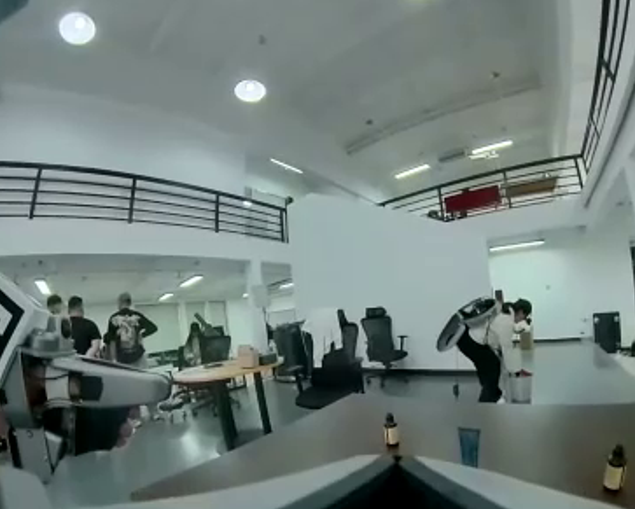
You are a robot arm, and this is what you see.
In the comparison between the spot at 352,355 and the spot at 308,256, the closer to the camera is the spot at 352,355.
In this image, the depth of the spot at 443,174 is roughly 794 centimetres.
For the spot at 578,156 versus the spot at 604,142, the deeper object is the spot at 578,156.
